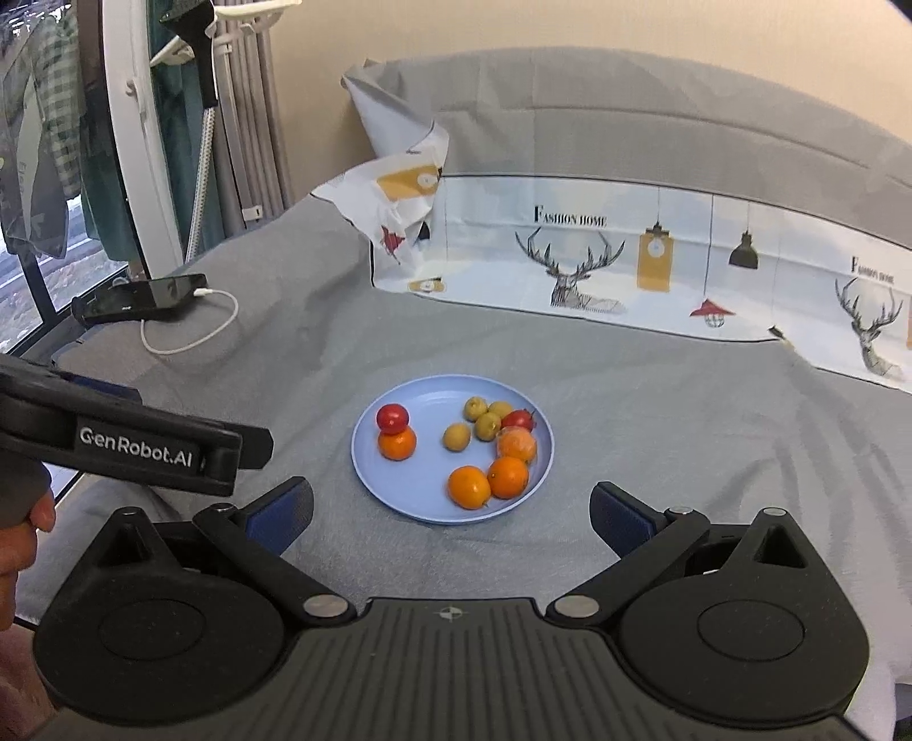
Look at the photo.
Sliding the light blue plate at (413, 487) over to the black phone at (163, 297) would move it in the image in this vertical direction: up.
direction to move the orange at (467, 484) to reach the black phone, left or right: left
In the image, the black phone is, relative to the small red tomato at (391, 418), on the left.
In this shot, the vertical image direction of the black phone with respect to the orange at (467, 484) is up.
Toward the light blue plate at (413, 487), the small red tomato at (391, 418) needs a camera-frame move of 2.0 centimeters right, 6.4 centimeters down and 0.3 centimeters back.
